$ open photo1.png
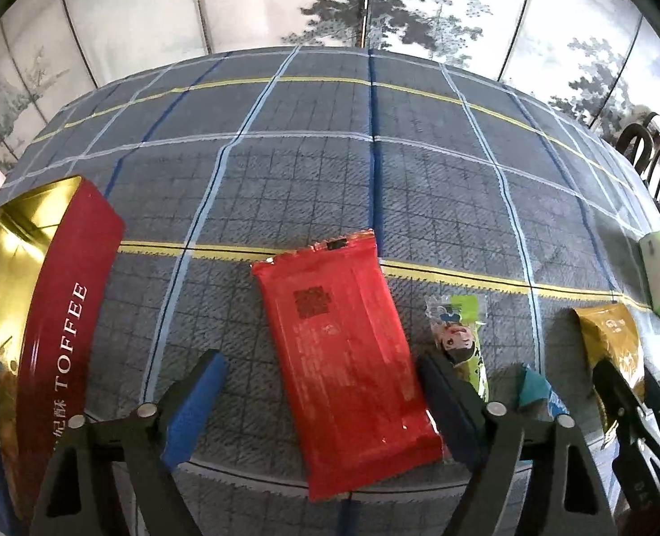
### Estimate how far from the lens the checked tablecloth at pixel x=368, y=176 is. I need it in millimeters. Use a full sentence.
The depth of the checked tablecloth at pixel x=368, y=176 is 170 mm.

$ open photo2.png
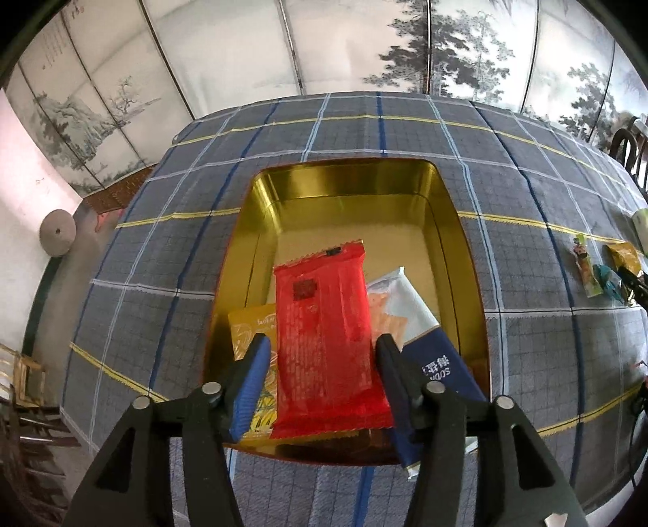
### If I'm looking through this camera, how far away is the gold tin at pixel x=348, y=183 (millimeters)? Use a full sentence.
The gold tin at pixel x=348, y=183 sits 240 mm from the camera.

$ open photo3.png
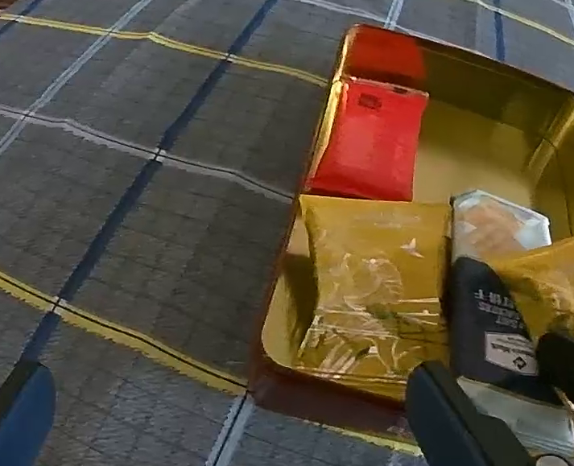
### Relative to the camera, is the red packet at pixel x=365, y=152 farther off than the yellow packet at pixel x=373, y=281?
Yes.

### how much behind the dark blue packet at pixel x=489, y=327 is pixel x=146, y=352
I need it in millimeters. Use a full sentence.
The depth gap between the dark blue packet at pixel x=489, y=327 and the farther pixel x=146, y=352 is 41 mm.

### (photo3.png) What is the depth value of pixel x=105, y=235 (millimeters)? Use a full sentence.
From the look of it, pixel x=105, y=235 is 251 mm from the camera.

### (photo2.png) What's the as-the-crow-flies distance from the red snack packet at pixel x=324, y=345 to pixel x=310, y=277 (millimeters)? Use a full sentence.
distance from the red snack packet at pixel x=324, y=345 to pixel x=310, y=277 is roughly 44 mm

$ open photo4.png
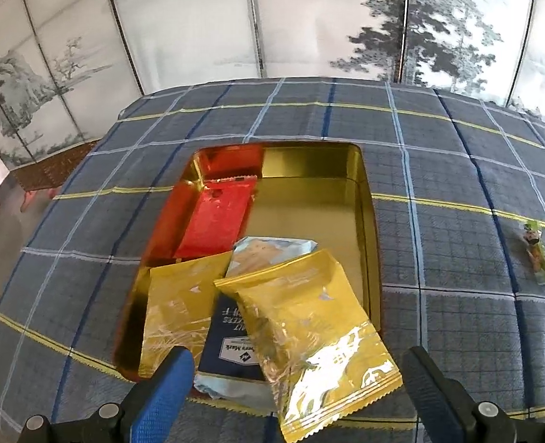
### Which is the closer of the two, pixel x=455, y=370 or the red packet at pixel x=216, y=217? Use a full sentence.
Checking pixel x=455, y=370 against the red packet at pixel x=216, y=217, the one with less depth is pixel x=455, y=370.

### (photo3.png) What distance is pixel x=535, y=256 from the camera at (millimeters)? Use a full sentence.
In camera coordinates, pixel x=535, y=256 has a depth of 180 mm.

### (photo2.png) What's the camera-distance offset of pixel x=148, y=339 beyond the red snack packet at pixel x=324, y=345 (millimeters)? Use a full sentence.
The depth offset of pixel x=148, y=339 relative to the red snack packet at pixel x=324, y=345 is 89 mm.

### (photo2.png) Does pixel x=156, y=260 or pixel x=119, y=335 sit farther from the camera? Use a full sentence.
Of pixel x=156, y=260 and pixel x=119, y=335, the camera is farther from pixel x=156, y=260.

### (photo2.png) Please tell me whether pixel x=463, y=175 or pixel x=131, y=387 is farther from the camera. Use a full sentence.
Checking pixel x=463, y=175 against pixel x=131, y=387, the farther from the camera turns out to be pixel x=463, y=175.

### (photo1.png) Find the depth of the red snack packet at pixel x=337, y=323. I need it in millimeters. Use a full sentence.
The camera depth at the red snack packet at pixel x=337, y=323 is 112 mm.

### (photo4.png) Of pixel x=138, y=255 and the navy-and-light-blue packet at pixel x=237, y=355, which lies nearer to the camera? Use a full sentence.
Comparing how far pixel x=138, y=255 and the navy-and-light-blue packet at pixel x=237, y=355 are from the camera, the nearer is the navy-and-light-blue packet at pixel x=237, y=355.

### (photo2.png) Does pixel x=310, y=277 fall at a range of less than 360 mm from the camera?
Yes.

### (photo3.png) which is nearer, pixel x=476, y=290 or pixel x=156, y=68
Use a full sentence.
Looking at pixel x=476, y=290 and pixel x=156, y=68, the camera sits closer to pixel x=476, y=290.

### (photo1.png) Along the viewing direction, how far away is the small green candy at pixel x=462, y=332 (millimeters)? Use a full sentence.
From where the picture was taken, the small green candy at pixel x=462, y=332 is about 108 mm away.

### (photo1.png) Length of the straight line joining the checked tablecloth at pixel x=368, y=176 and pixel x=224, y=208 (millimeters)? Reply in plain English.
Straight-line distance, the checked tablecloth at pixel x=368, y=176 to pixel x=224, y=208: 92 mm.

